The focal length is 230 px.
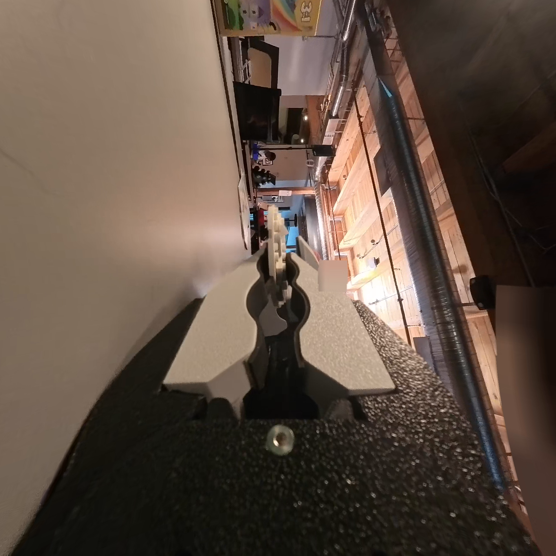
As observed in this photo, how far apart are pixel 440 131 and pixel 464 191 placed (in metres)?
0.836

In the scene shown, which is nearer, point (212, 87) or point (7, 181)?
point (7, 181)

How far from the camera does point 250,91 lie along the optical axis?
1794 mm

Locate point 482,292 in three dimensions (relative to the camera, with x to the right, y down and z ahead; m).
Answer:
(1.834, 0.134, 2.091)

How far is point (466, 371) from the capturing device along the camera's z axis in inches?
88.22

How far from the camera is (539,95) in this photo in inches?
85.22

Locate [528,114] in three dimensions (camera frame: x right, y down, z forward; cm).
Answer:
(243.5, -159.4, 227.1)

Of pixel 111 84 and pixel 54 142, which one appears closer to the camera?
pixel 54 142

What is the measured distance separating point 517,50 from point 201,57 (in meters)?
3.733

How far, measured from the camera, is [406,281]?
4.077 meters

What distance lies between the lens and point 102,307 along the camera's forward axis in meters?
0.066

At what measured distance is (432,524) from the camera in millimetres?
39

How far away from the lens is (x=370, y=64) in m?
3.605

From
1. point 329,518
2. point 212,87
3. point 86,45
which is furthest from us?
point 212,87

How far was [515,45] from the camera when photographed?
7.376ft

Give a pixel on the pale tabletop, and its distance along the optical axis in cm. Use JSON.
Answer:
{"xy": [105, 150], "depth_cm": 7.1}

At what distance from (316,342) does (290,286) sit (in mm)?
58

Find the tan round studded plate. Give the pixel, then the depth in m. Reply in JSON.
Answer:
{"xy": [275, 238], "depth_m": 0.118}

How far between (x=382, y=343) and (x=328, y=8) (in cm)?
761.0
